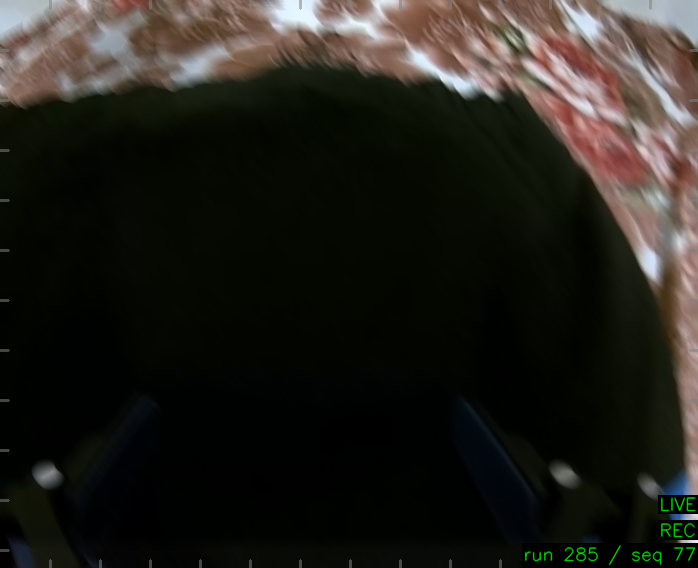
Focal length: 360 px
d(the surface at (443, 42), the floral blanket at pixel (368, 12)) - 10.2 cm.
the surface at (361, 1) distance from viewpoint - 35.9 cm.
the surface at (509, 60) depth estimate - 34.9 cm.
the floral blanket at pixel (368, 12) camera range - 35.3 cm.
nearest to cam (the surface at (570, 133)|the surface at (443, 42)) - The surface at (570, 133).
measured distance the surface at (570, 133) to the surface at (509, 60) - 14.2 cm.
